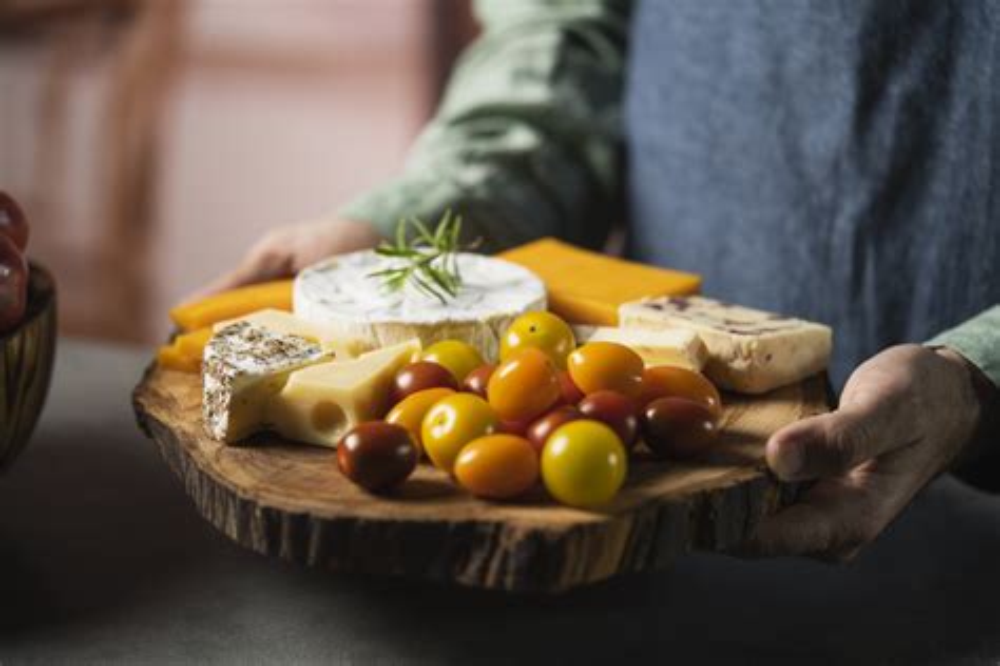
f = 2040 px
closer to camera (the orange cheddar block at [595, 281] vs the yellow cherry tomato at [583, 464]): yellow cherry tomato
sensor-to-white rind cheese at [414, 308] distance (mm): 928
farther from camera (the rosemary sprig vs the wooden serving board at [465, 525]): rosemary sprig
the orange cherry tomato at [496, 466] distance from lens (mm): 775
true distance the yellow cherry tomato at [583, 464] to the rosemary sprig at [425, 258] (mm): 210
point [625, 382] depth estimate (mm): 840
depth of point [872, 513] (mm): 848
